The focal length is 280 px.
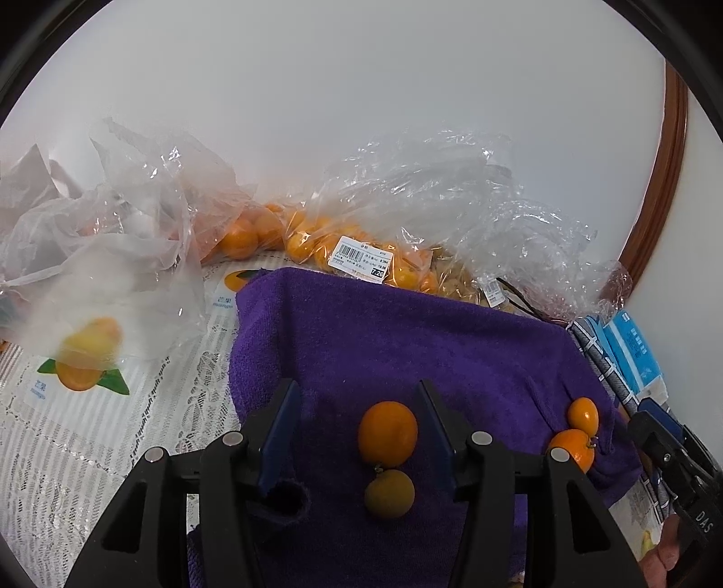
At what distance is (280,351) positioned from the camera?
152 mm

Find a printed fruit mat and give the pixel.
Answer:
(91, 407)

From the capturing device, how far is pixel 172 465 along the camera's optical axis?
61 millimetres

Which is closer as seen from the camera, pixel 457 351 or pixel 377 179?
pixel 457 351

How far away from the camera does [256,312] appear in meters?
0.16

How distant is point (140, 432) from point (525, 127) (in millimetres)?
520

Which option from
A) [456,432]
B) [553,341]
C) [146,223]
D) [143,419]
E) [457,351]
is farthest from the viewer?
[553,341]

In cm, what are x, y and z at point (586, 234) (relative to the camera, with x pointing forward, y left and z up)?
(27.2, -31.4, 10.9)

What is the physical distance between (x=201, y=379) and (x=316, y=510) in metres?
0.10

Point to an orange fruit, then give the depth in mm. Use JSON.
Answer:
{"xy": [387, 433], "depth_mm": 125}

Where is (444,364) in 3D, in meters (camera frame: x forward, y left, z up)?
(0.215, -0.071, -0.040)

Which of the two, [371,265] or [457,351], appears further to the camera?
[371,265]

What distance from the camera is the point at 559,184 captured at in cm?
33.0

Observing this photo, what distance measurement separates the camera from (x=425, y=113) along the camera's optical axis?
0.27 meters

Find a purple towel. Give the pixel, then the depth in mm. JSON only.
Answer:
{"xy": [407, 344], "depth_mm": 219}

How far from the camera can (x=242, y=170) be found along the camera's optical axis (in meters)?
0.29

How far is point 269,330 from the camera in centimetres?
15.1

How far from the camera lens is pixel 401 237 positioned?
0.30 meters

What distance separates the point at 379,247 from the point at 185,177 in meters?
0.20

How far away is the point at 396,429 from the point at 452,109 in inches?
14.16
